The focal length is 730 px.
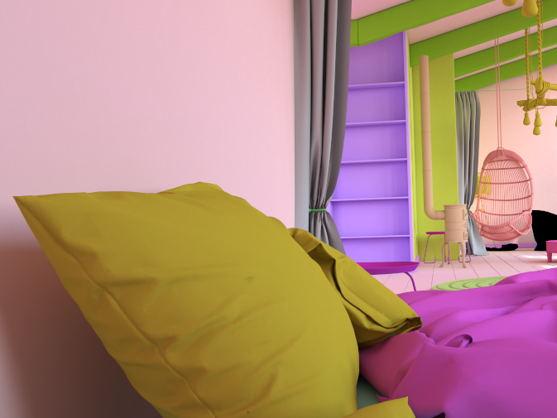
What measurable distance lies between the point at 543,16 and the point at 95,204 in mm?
9616

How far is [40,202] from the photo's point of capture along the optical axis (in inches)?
52.2

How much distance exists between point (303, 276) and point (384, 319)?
0.61 m

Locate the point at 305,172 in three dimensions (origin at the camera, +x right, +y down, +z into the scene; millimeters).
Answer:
(168, -222, 4479)

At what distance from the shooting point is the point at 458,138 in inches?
483

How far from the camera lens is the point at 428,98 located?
9.63 metres

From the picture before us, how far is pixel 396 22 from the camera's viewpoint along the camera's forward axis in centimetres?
818

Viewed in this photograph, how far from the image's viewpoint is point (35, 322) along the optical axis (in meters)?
1.59

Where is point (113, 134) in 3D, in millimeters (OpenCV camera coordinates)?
(-442, -200, 2010)

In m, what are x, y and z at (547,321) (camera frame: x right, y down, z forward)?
(0.76, 0.32, 2.02)

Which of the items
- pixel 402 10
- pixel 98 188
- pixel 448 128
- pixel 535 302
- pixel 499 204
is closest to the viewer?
pixel 98 188

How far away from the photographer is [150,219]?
141 cm

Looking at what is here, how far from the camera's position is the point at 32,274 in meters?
1.59

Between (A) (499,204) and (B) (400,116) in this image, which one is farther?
(A) (499,204)

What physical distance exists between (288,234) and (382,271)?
1.75 meters

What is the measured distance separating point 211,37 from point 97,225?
1.70 m

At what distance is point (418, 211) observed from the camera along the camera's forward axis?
1106cm

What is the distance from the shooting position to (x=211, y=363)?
4.44ft

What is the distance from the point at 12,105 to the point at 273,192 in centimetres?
239

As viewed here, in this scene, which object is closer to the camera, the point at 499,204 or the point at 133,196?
the point at 133,196

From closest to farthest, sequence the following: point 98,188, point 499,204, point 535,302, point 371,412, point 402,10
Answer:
point 371,412
point 98,188
point 535,302
point 402,10
point 499,204

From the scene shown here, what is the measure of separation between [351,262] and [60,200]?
105cm
